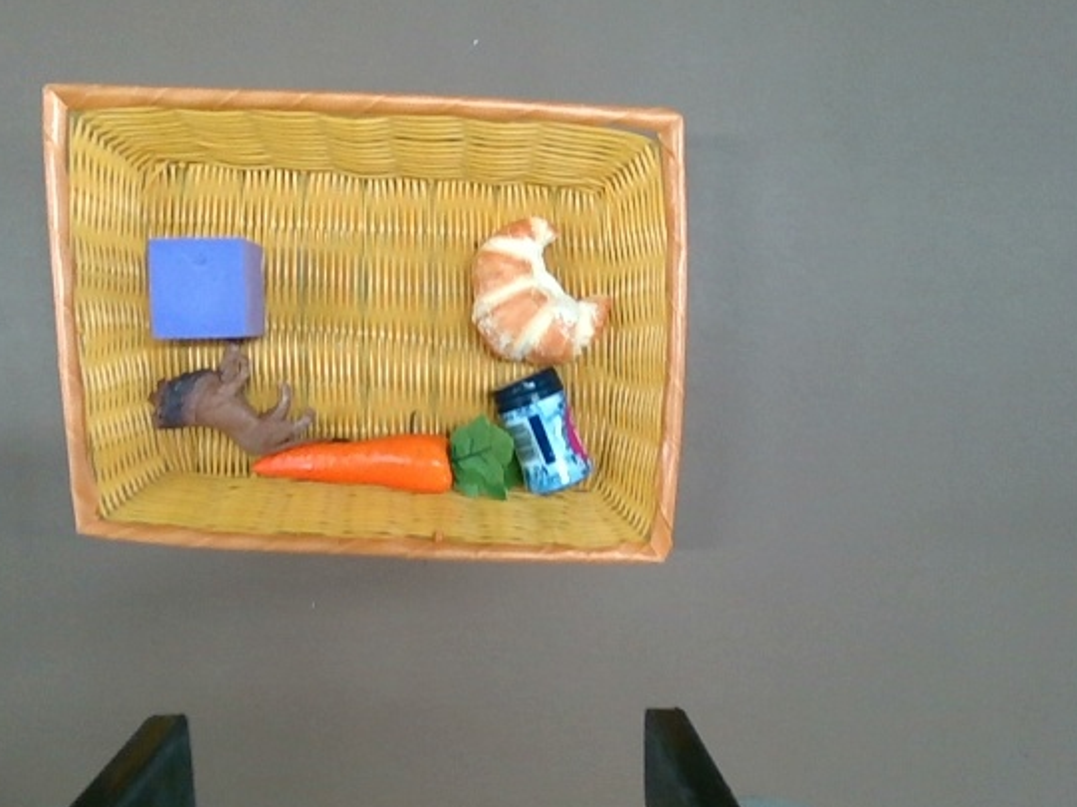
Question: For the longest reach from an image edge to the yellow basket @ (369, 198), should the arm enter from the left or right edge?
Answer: right

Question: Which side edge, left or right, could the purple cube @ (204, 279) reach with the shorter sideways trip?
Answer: left

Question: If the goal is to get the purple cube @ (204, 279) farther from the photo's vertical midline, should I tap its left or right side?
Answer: right

